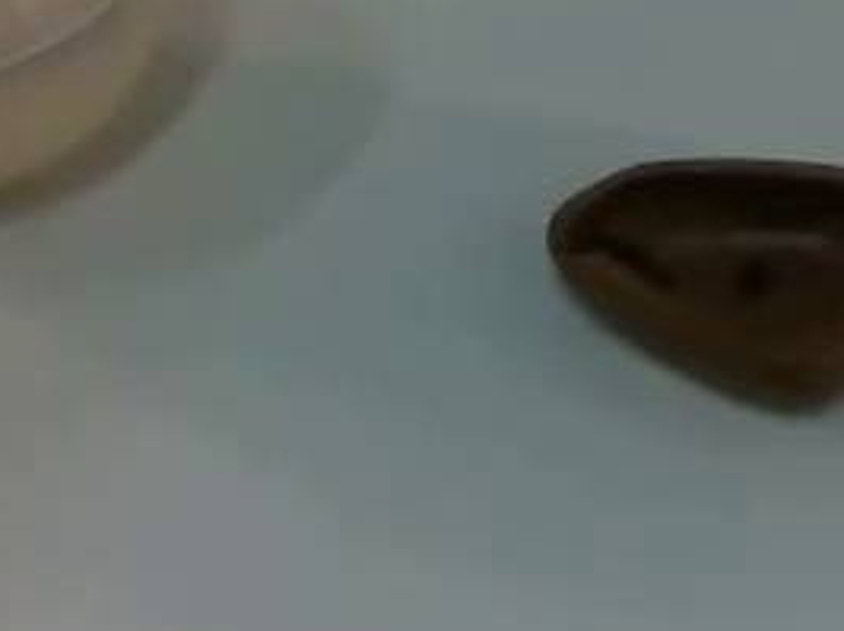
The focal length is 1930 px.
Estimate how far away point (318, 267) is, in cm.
52.9
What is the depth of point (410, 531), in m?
0.469
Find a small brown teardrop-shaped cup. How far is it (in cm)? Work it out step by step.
Location: (753, 271)
Edges: (721, 389), (732, 160)
Apparent span = √((732 - 721)² + (389 - 160)²) = 229 px
Actual span ≈ 6.2 cm
Depth = focal length × actual span / apparent span = 1930 × 6.2 / 229 = 52.3 cm
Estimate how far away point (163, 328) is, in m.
0.516
